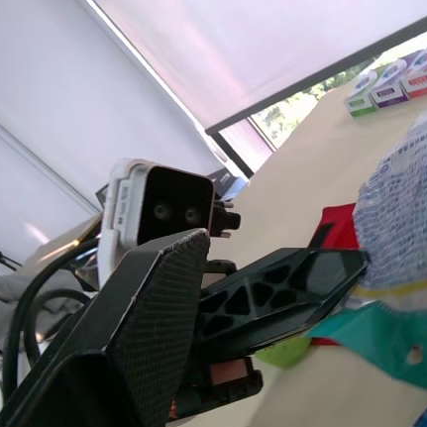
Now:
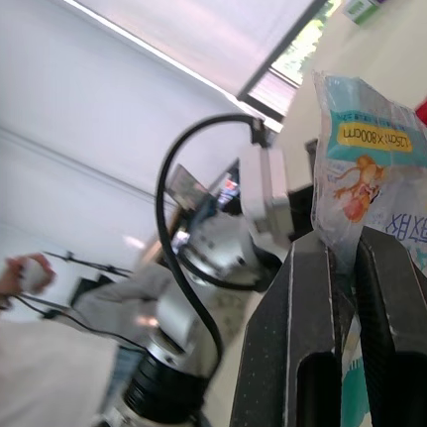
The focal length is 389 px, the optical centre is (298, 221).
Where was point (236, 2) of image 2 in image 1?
[239, 49]
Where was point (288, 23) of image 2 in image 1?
[282, 86]
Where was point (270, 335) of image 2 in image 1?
on the gripper
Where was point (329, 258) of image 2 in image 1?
on the gripper
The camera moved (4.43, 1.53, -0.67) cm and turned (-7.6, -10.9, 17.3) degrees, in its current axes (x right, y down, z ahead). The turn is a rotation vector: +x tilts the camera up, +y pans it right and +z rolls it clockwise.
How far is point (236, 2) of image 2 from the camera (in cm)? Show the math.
In image 1: (239, 49)
Lens distortion: small
With the camera's turn undone = (239, 49) rotated by (7.6, 10.9, -17.3) degrees = (253, 5)
Disparity in x = 253 - 236 = 17 px
Pixels from centre = 253 - 298 = -45 px
Depth = (focal length * move right - pixels from centre * move ahead) / disparity = (389 * 4.43 - (-45) * (-0.67)) / 17 = (1723.27 - 30.15) / 17 = 1693.12 / 17 = 99.6 cm
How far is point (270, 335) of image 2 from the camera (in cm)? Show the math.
In image 1: it moves with the camera, so can't triangulate
Estimated depth ≈ 6.2 cm
